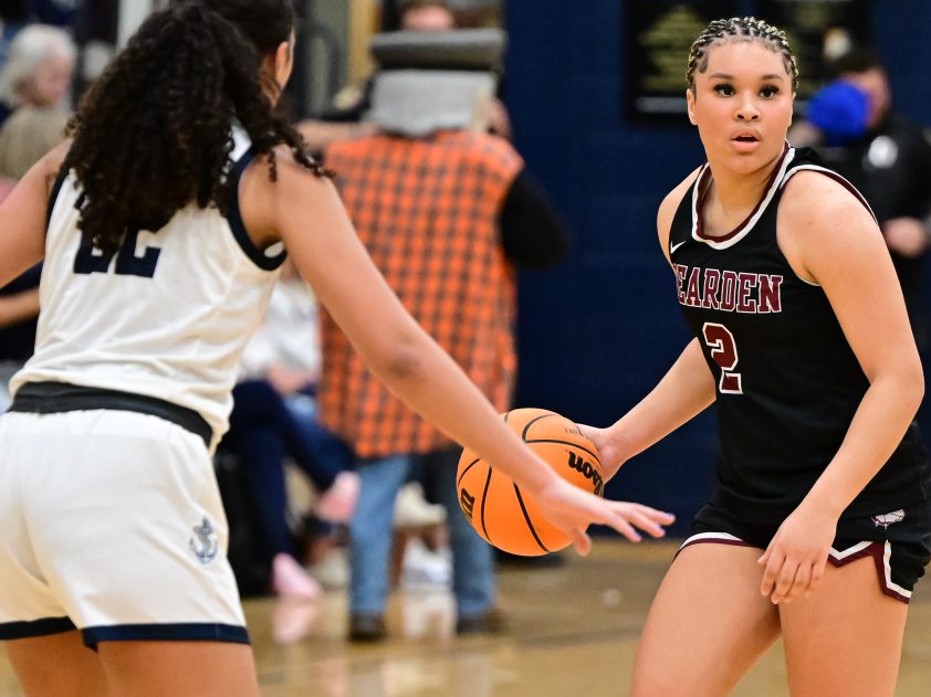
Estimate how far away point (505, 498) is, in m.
6.879
